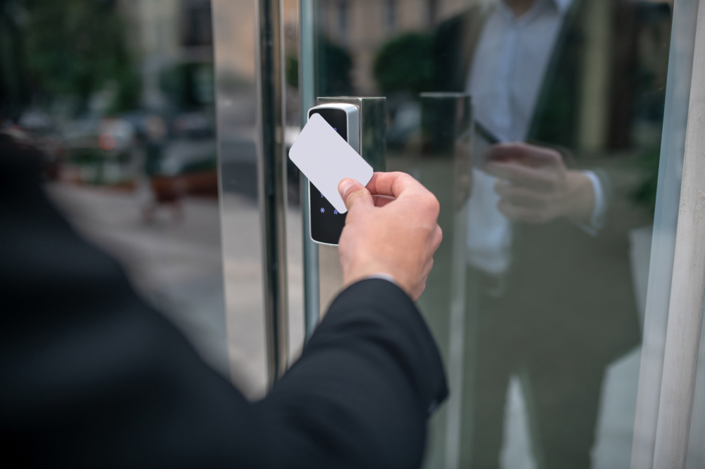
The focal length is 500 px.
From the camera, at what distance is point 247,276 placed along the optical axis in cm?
115

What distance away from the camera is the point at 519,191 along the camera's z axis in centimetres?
97

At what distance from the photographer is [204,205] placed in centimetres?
614

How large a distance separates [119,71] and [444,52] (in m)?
6.16

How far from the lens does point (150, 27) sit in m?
5.65

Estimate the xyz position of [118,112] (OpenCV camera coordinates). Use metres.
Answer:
(-2.81, -1.47, 6.00)

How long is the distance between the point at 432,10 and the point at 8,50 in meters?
5.20

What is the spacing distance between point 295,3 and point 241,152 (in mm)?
319

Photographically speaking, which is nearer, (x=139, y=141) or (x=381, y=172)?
(x=381, y=172)

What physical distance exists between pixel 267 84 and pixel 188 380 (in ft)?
2.67

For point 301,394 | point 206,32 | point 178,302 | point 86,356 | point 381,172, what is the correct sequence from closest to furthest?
1. point 86,356
2. point 301,394
3. point 381,172
4. point 206,32
5. point 178,302

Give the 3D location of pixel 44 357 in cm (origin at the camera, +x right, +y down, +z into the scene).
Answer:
(-19, 8, 31)

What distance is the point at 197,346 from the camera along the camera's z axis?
0.39 meters

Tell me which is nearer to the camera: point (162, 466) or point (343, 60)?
point (162, 466)

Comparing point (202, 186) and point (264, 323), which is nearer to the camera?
point (264, 323)

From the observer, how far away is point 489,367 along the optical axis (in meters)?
1.18

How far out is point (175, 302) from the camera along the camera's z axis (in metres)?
3.66

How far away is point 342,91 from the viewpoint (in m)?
1.03

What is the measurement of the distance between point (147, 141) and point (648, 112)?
18.5ft

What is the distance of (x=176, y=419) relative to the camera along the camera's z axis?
34 centimetres

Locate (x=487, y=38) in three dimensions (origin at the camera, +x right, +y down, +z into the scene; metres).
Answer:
(0.25, -0.37, 0.93)

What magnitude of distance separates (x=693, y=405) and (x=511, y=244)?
41 cm

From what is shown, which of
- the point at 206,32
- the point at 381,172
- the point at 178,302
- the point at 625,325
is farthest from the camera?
the point at 178,302
